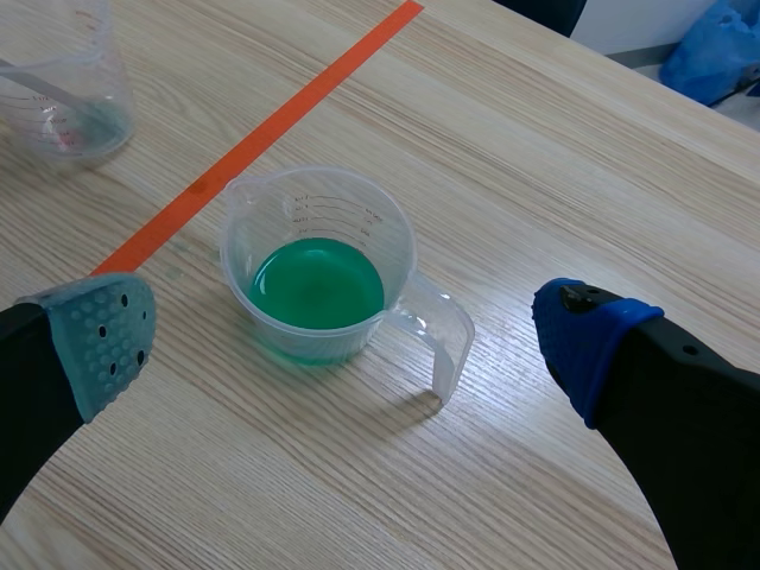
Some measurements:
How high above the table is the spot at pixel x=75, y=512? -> 0.0 in
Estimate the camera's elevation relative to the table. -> 11.0 in
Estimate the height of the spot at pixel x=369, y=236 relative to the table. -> 1.9 in
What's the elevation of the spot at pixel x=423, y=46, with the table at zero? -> 0.0 in
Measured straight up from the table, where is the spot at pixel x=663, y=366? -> 8.4 in
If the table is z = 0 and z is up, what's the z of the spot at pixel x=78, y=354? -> 7.4 in
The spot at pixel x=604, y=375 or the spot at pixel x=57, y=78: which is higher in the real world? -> the spot at pixel x=604, y=375
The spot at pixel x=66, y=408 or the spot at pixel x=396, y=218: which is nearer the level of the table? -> the spot at pixel x=396, y=218
